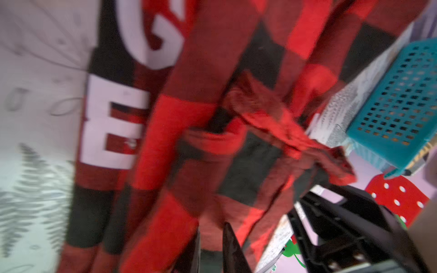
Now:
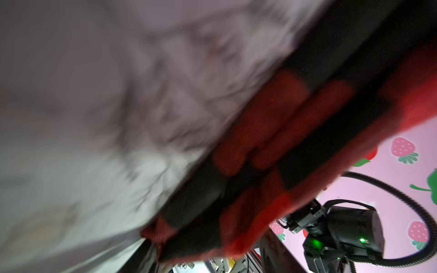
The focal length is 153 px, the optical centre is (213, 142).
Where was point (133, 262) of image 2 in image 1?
moved
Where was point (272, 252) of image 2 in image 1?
on the gripper
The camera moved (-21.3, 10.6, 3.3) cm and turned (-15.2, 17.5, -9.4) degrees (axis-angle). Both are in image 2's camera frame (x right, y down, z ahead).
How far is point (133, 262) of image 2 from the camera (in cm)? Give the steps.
Match in image 1: it moved, so can't triangulate
Estimated depth: about 6.3 cm
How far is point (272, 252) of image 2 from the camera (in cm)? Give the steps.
Match in image 1: it moves with the camera, so can't triangulate
Estimated depth: about 7.0 cm
